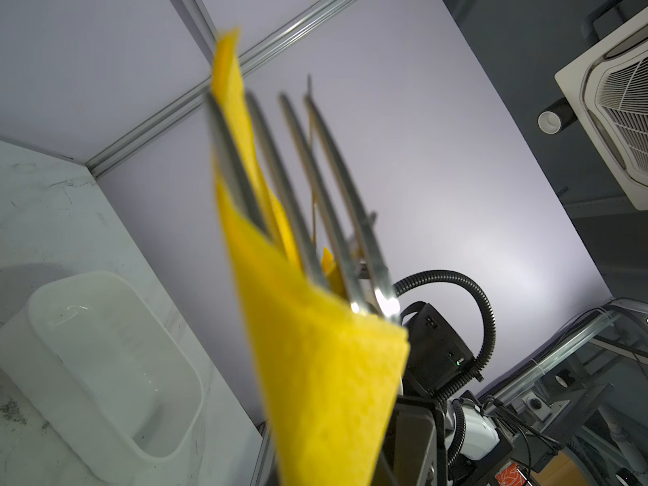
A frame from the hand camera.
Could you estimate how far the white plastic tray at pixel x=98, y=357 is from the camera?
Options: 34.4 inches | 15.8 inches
15.8 inches
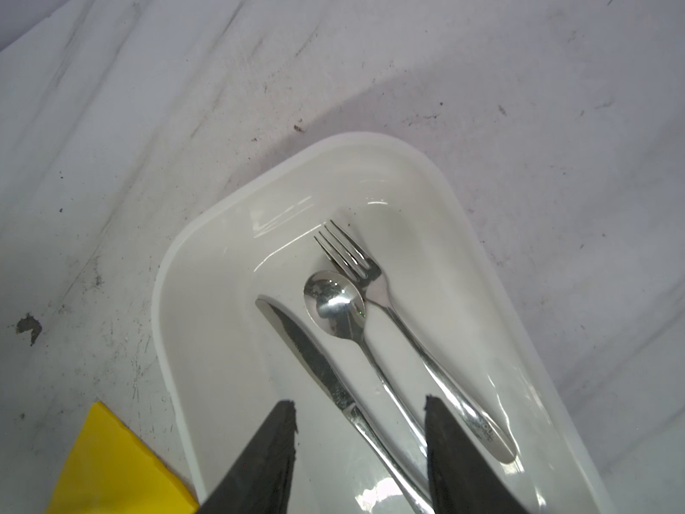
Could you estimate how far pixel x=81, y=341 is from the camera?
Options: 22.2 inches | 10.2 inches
10.2 inches
